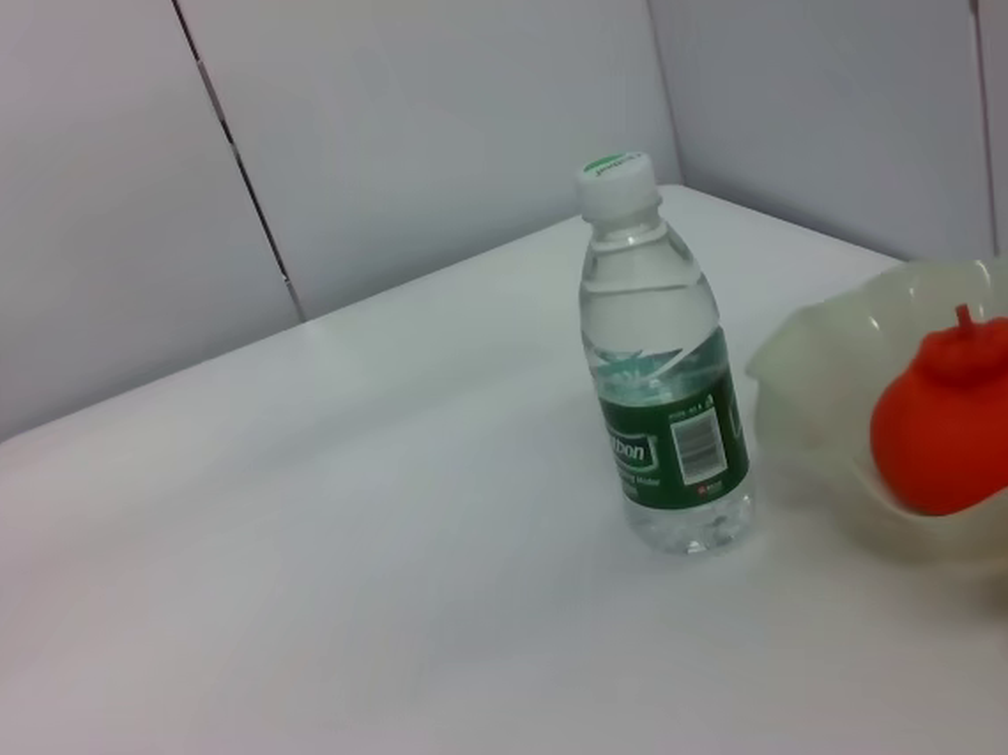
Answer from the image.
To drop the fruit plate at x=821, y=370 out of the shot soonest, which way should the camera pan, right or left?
left
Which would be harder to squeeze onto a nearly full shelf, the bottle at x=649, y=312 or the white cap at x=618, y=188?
the bottle
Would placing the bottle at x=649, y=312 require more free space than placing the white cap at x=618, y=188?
yes
